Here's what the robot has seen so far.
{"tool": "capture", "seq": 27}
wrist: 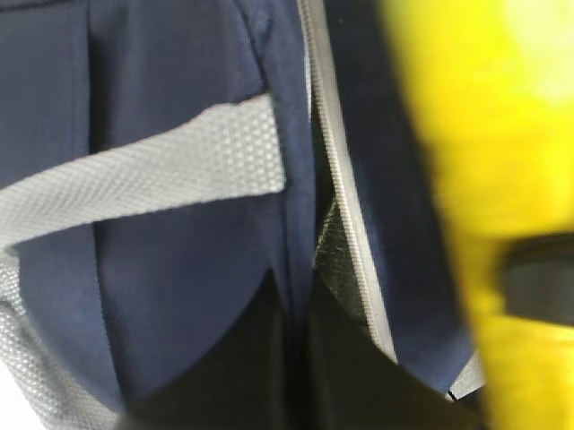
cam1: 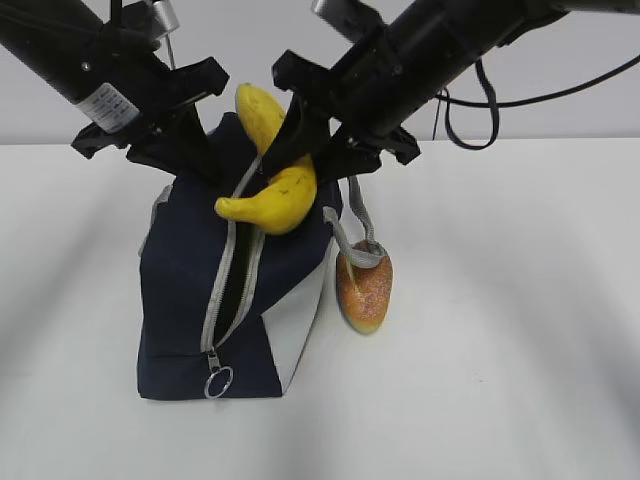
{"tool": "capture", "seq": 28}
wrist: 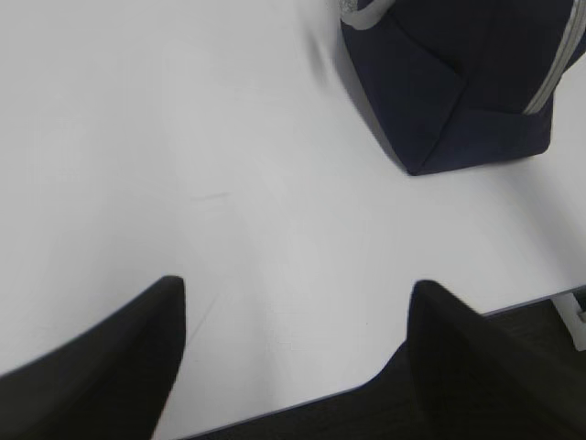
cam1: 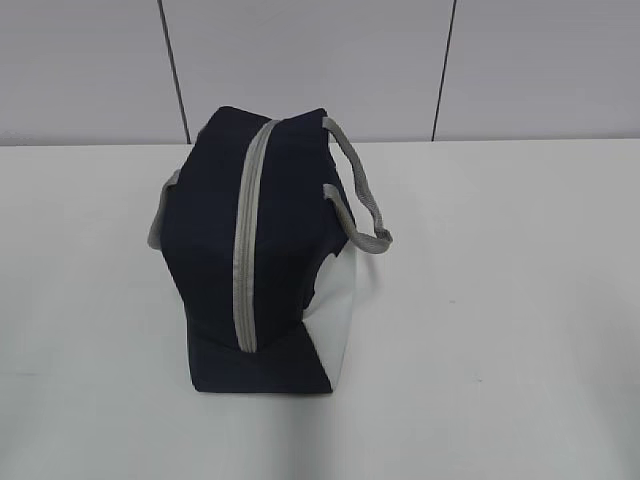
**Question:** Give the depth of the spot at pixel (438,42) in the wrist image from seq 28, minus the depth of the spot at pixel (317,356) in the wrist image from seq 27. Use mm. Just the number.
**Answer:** 241

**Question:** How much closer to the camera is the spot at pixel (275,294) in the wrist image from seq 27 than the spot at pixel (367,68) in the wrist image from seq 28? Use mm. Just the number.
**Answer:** 297

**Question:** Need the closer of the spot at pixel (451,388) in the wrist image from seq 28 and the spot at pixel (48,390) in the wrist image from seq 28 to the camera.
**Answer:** spot at pixel (48,390) in the wrist image from seq 28

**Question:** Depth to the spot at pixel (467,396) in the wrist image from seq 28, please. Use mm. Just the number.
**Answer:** 89

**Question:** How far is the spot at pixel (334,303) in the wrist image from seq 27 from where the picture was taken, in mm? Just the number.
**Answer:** 98

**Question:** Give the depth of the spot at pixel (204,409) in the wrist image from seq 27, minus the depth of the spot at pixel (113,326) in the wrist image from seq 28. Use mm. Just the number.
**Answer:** -31

